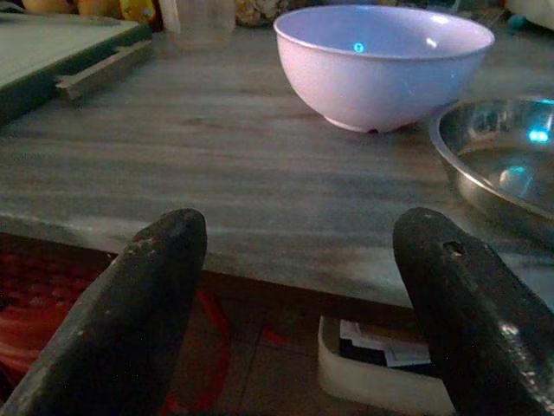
Query: At which pixel can you see a lilac bowl, and how far away, in centimeters?
Result: (381,61), 19 centimetres
Query: Camera-to-surface at (406,172) range? Round it.
Result: Maybe 23 centimetres.
Query: In three-dimensional space, how far apart are the surface at (29,159) and the surface at (9,99)? Round it.
Result: Best guess: 9 centimetres.
